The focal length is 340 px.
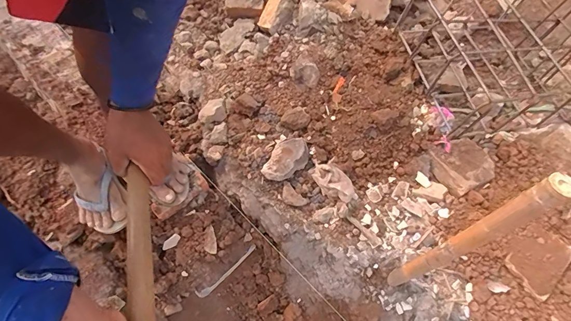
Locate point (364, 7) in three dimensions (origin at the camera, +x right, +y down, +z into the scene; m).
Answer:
(0.255, -0.498, 1.108)

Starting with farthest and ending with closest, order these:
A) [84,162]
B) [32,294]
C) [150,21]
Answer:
[84,162] → [150,21] → [32,294]

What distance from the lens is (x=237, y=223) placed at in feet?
3.27

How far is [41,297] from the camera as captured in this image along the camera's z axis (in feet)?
1.11

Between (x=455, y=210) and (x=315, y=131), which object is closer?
(x=455, y=210)

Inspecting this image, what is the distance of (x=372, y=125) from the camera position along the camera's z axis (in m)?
0.91

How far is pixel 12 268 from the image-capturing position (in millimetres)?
332

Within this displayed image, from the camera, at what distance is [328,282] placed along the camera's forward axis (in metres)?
0.90

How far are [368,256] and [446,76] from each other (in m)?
0.57

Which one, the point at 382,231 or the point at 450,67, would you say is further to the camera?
the point at 450,67

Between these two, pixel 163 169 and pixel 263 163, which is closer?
pixel 163 169

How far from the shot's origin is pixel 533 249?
31.99 inches

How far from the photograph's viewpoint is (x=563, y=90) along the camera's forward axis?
1031 millimetres

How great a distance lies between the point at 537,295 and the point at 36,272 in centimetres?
96.8

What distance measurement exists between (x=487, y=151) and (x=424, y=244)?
31.9 cm

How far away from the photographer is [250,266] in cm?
99.8

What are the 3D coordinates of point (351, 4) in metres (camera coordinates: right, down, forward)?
(0.221, -0.520, 1.139)

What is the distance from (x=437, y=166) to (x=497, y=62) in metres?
0.49

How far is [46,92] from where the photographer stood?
3.403 feet

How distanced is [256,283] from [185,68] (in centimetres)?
71.3

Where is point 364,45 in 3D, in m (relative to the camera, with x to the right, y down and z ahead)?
(0.246, -0.357, 1.062)

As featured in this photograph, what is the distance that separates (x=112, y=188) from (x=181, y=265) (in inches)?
10.32

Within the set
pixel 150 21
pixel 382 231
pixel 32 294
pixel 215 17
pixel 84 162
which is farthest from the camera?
pixel 215 17
